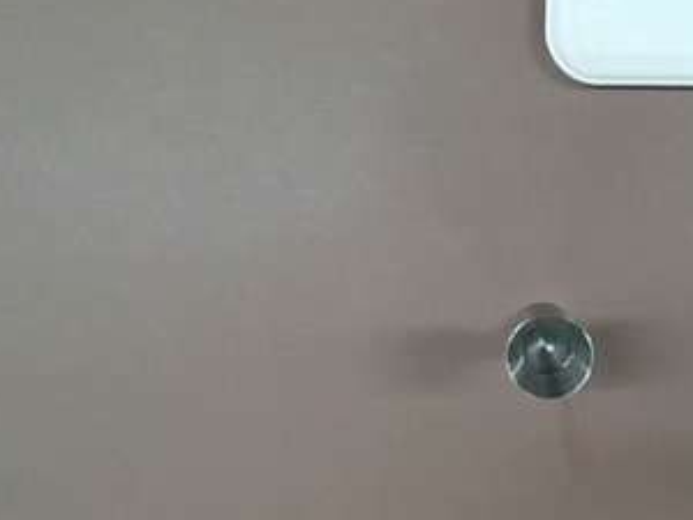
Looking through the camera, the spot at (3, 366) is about 64.7 centimetres away.
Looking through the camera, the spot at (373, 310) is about 60.7 centimetres away.
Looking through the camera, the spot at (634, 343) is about 58.0 centimetres away.
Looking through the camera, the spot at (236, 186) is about 61.8 centimetres away.
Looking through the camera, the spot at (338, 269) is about 61.0 centimetres away.
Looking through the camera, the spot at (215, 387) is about 62.5 centimetres away.
